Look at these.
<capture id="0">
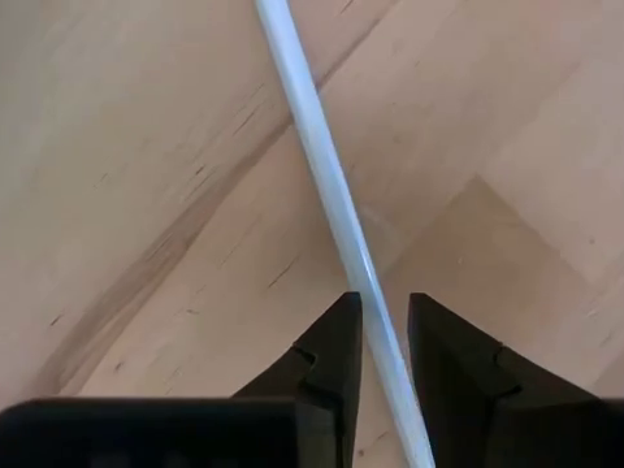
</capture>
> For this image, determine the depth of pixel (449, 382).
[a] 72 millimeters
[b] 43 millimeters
a
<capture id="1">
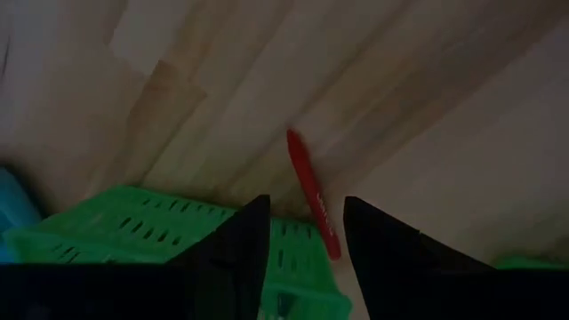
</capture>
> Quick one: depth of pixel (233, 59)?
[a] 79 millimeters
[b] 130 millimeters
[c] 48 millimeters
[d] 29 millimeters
b
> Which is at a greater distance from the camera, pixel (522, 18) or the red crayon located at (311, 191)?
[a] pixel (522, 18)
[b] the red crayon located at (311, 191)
b
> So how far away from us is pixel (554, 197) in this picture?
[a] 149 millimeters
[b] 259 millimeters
a
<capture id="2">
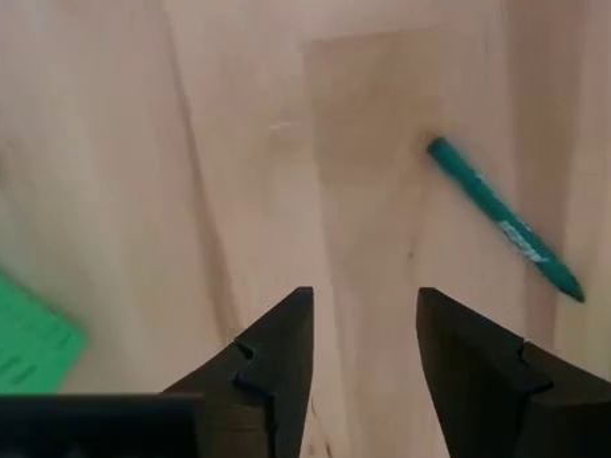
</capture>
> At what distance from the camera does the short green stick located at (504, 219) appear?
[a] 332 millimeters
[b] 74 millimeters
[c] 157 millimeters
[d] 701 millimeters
c
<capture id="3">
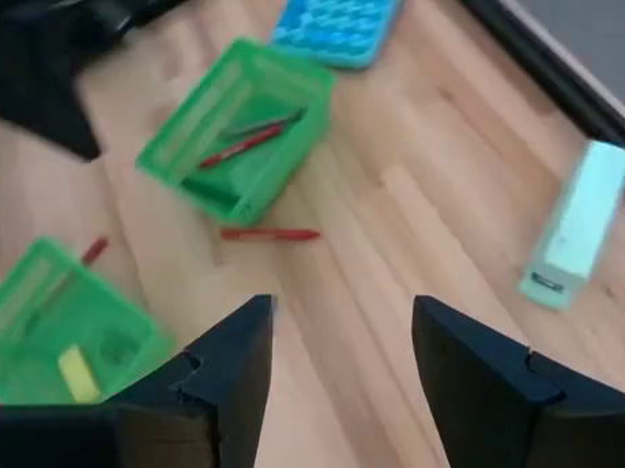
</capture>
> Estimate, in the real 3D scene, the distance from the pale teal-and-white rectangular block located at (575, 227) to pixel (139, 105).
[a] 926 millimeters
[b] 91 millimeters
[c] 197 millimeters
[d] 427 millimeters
d
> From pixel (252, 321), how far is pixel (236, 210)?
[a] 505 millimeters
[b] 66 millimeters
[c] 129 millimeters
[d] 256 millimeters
d
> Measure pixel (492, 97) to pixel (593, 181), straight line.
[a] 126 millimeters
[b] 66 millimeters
a
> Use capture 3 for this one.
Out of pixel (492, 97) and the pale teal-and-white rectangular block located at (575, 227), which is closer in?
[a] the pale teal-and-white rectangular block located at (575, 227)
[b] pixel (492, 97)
a
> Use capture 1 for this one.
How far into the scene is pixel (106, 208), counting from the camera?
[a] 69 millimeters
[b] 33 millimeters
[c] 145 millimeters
c
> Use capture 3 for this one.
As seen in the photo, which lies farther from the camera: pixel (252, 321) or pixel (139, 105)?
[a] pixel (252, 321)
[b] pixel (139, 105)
b
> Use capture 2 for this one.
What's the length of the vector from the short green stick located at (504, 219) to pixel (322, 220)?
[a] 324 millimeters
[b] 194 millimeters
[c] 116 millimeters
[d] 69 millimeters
d
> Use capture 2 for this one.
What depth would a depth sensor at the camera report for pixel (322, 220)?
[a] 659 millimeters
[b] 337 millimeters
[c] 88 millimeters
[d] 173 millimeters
d
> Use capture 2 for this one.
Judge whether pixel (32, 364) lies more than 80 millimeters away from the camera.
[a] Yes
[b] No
a
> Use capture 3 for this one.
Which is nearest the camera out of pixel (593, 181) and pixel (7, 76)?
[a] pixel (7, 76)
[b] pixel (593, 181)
a
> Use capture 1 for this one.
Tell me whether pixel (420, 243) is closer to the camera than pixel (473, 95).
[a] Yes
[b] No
a
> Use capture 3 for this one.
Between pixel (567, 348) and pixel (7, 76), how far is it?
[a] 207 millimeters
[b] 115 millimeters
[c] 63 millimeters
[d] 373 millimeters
d
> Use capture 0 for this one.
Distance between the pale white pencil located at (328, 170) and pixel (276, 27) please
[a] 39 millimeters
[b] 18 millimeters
a
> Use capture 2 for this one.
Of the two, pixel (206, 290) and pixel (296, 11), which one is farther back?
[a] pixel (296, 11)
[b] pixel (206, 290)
b
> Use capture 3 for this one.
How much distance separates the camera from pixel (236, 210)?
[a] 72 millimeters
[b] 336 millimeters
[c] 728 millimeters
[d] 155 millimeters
b
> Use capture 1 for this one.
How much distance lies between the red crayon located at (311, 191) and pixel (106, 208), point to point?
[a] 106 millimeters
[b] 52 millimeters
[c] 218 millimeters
a
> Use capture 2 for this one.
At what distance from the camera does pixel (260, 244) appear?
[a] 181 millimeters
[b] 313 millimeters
a
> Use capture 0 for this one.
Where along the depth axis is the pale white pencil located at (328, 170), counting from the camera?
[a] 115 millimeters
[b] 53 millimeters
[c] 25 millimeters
a
